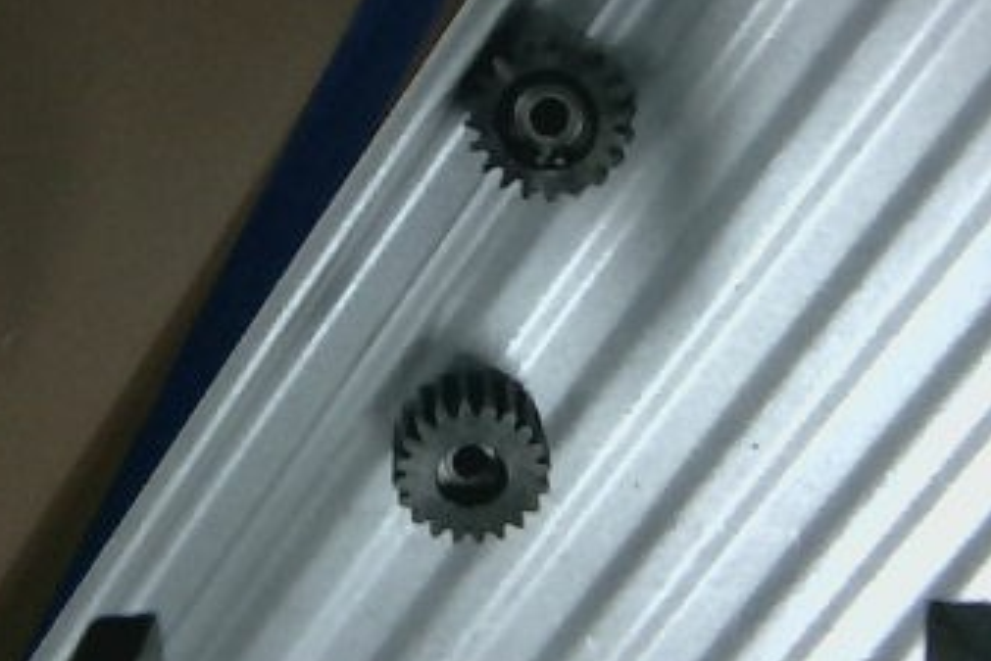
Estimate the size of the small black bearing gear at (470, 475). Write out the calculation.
True size ≈ 2.3 cm
Edge pixels: (470, 368), (470, 536)
Size in the image = 536 − 368 = 168 px
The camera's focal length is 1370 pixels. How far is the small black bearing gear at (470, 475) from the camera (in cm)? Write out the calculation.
Depth = focal length × true size / size in the image = 1370 × 2.3 / 168 = 18.8 cm
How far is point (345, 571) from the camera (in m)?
0.202
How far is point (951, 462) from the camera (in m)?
0.193
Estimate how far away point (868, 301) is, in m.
0.189
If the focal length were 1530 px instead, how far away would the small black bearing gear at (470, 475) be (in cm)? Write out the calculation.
Depth = focal length × true size / size in the image = 1530 × 2.3 / 168 = 20.9 cm
